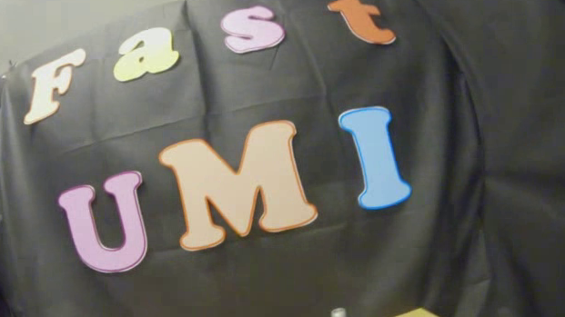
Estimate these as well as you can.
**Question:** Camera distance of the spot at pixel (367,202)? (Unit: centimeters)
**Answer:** 74.4 cm

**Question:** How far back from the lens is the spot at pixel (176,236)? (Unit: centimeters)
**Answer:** 69.2 cm

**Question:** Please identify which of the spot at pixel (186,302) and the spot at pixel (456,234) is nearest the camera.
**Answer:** the spot at pixel (186,302)

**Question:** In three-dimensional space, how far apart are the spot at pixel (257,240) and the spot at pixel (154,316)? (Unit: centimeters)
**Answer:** 37.5 cm

